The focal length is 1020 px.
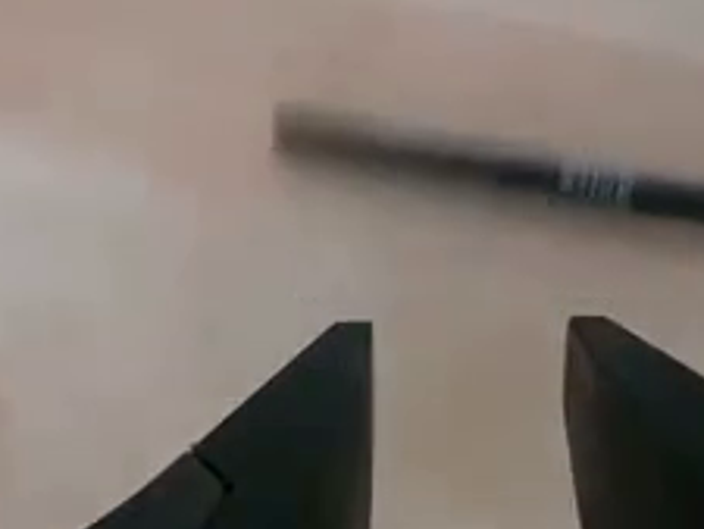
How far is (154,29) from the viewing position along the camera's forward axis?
0.610 ft

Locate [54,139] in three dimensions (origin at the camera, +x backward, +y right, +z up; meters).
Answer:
(-0.189, -0.054, 0.023)

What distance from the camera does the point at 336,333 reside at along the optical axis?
0.104 m

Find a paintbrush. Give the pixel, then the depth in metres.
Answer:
(696,201), 0.163 metres

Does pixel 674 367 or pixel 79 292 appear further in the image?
pixel 79 292

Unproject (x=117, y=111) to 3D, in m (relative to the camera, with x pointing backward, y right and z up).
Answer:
(-0.186, -0.042, 0.028)

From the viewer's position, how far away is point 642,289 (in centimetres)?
16.5

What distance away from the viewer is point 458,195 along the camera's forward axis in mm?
172

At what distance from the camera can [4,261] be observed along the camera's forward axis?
18.9 centimetres

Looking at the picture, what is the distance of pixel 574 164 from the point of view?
168mm

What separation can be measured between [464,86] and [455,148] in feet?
0.036

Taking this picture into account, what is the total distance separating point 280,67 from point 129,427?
6.8cm

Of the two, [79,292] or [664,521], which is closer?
[664,521]

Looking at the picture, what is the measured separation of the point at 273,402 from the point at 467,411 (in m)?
0.089

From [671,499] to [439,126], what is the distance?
0.104 meters

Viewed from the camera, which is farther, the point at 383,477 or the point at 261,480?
the point at 383,477

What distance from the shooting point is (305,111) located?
0.179m

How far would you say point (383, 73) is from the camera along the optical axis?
0.579 feet
